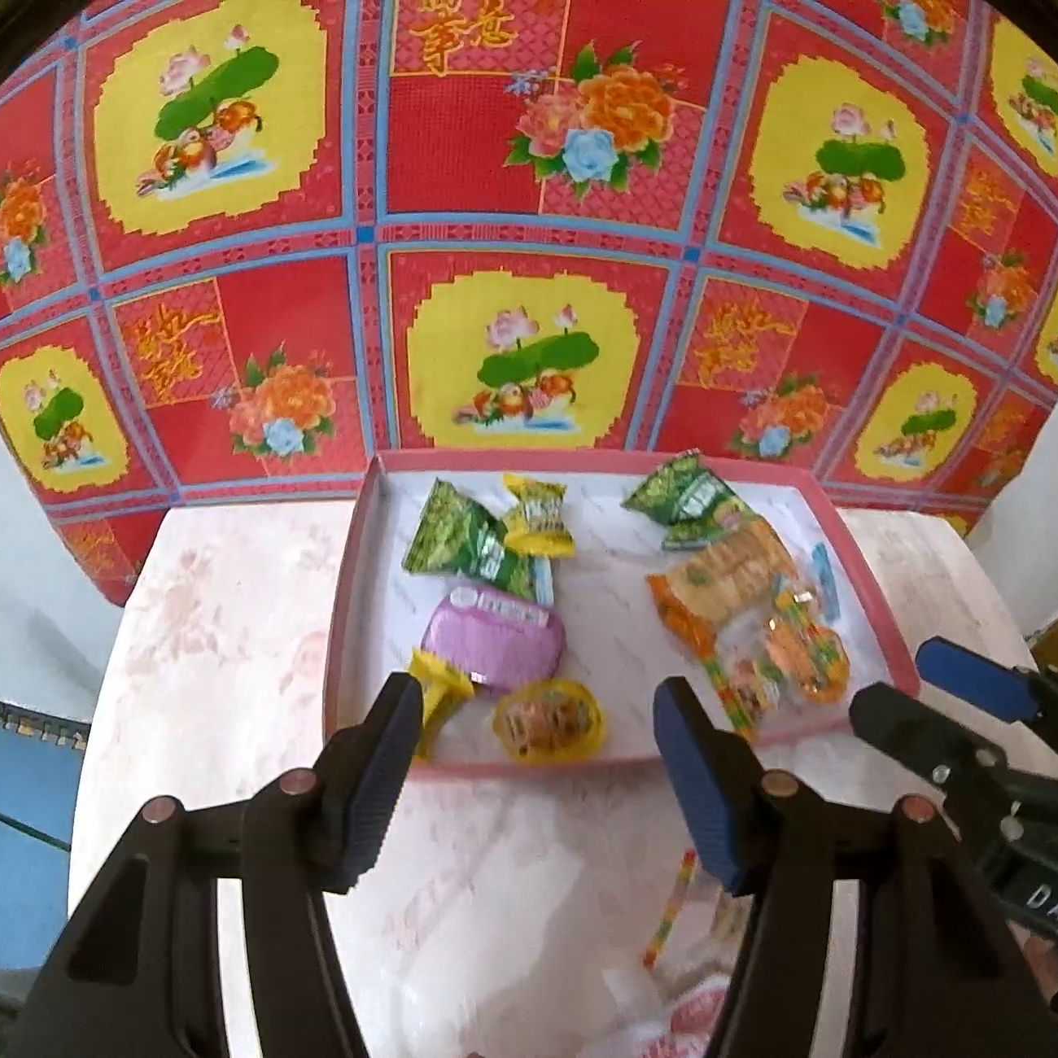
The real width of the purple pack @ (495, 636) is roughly 6.0 cm.
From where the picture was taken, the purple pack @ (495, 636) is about 21.2 cm away.
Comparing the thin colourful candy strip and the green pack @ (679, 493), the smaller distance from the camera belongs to the thin colourful candy strip.
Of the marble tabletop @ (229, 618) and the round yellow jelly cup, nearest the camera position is the round yellow jelly cup.
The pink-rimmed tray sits 20.0 cm from the camera.
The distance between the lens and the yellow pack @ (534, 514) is 23.0 cm.
